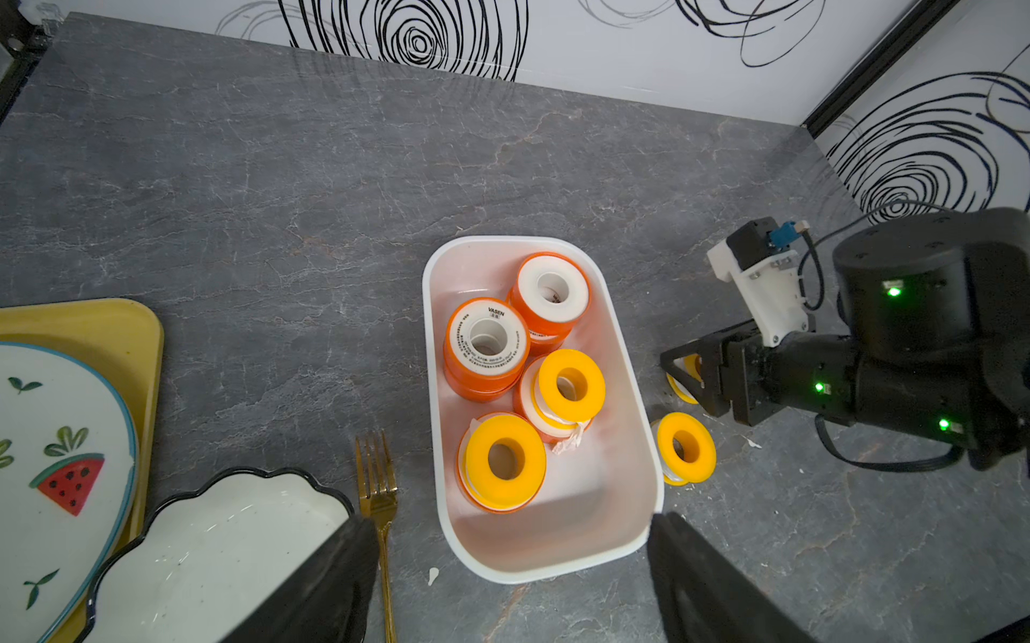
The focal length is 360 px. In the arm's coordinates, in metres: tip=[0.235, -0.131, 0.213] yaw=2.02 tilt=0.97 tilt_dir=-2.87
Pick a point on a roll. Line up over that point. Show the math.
Roll: at (688, 465)
Going straight down, the gripper lands at: (453, 527)
Offset right in the image: about 0.207 m
Offset up in the image: about 0.045 m
Image right, in the arm's axes = (cos(yaw), sin(yaw)) = (cos(2.02), sin(2.02)) = (-0.434, 0.901)
Image up, in the arm's axes = (-sin(yaw), cos(yaw)) = (-0.901, -0.434)
Move = offset right * image right + offset up * image up = 0.207 * (-0.434, 0.901) + 0.045 * (-0.901, -0.434) = (-0.130, 0.167) m
New position = tip + move = (0.235, -0.131) + (-0.130, 0.167) = (0.105, 0.036) m
Distance to move = sqrt((-0.130)^2 + 0.167^2) = 0.212 m
Lined up already (within 0.02 m)? 0.212 >= 0.02, so no
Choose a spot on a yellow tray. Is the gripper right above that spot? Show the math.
Yellow tray: at (109, 333)
Going straight down, the gripper lands at: (453, 527)
Offset right in the image: about -0.264 m
Offset up in the image: about 0.124 m
Image right, in the arm's axes = (cos(yaw), sin(yaw)) = (cos(2.02), sin(2.02)) = (-0.434, 0.901)
Image up, in the arm's axes = (-sin(yaw), cos(yaw)) = (-0.901, -0.434)
Move = offset right * image right + offset up * image up = -0.264 * (-0.434, 0.901) + 0.124 * (-0.901, -0.434) = (0.003, -0.292) m
New position = tip + move = (0.235, -0.131) + (0.003, -0.292) = (0.238, -0.423) m
Distance to move = sqrt(0.003^2 + (-0.292)^2) = 0.292 m
Lined up (within 0.02 m)? 0.292 >= 0.02, so no
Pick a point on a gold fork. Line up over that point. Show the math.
Gold fork: at (377, 483)
Going straight down, the gripper lands at: (453, 527)
Offset right in the image: about -0.053 m
Offset up in the image: about 0.028 m
Image right, in the arm's axes = (cos(yaw), sin(yaw)) = (cos(2.02), sin(2.02)) = (-0.434, 0.901)
Image up, in the arm's axes = (-sin(yaw), cos(yaw)) = (-0.901, -0.434)
Move = offset right * image right + offset up * image up = -0.053 * (-0.434, 0.901) + 0.028 * (-0.901, -0.434) = (-0.002, -0.060) m
New position = tip + move = (0.235, -0.131) + (-0.002, -0.060) = (0.233, -0.191) m
Distance to move = sqrt((-0.002)^2 + (-0.060)^2) = 0.060 m
Lined up already (within 0.02 m)? 0.060 >= 0.02, so no
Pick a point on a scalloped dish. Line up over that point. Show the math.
Scalloped dish: at (227, 539)
Going straight down, the gripper lands at: (453, 527)
Offset right in the image: about -0.141 m
Offset up in the image: about -0.005 m
Image right, in the arm's axes = (cos(yaw), sin(yaw)) = (cos(2.02), sin(2.02)) = (-0.434, 0.901)
Image up, in the arm's axes = (-sin(yaw), cos(yaw)) = (-0.901, -0.434)
Move = offset right * image right + offset up * image up = -0.141 * (-0.434, 0.901) + (-0.005) * (-0.901, -0.434) = (0.066, -0.125) m
New position = tip + move = (0.235, -0.131) + (0.066, -0.125) = (0.301, -0.256) m
Distance to move = sqrt(0.066^2 + (-0.125)^2) = 0.141 m
Lined up already (within 0.02 m)? 0.141 >= 0.02, so no
